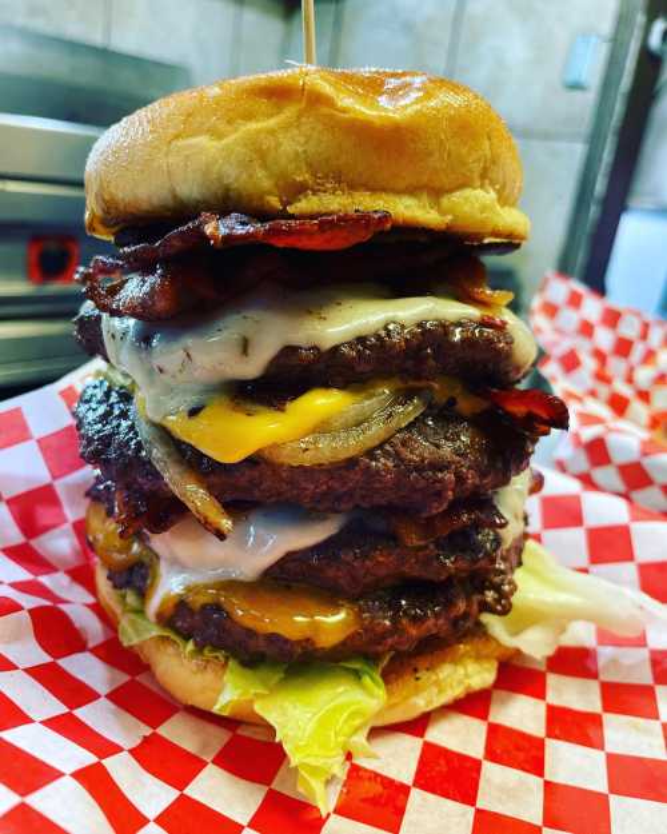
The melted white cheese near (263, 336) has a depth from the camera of 269 millimetres.
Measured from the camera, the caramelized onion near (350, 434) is 273 millimetres away.
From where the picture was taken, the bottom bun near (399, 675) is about 302 millimetres away.
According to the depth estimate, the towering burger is 272 millimetres from the camera.
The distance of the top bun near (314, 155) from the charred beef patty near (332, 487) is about 82 millimetres.
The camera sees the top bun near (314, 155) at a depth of 261 millimetres.
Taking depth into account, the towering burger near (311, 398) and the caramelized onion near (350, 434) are 13 millimetres apart.
